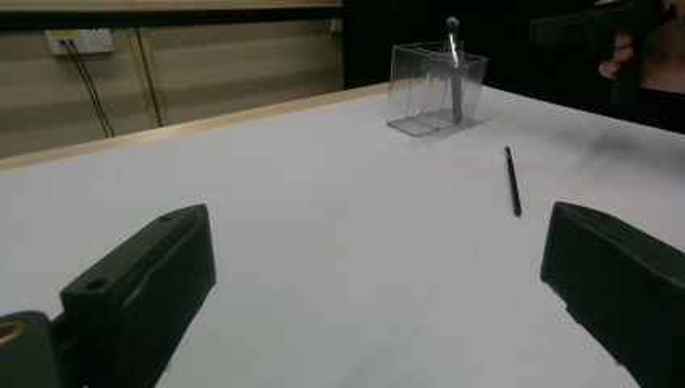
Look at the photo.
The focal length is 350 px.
the makeup brush at 456,68 camera depth (m):
0.43
depth reading for the thin black pencil at 511,180 (m):
0.35
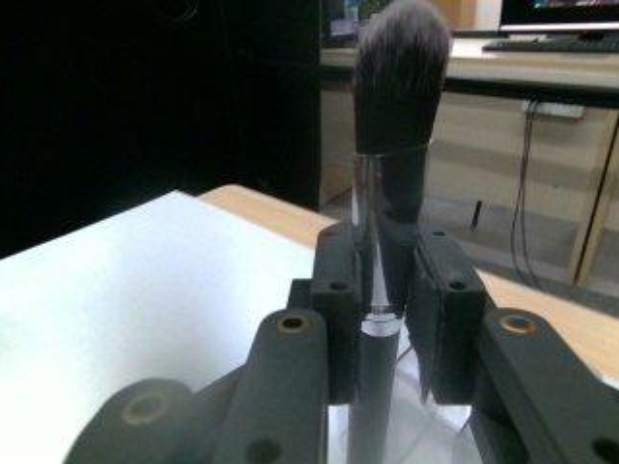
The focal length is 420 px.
the spot at 238,308 camera depth (m):
0.42
depth reading for the brush at 391,182 (m):
0.08
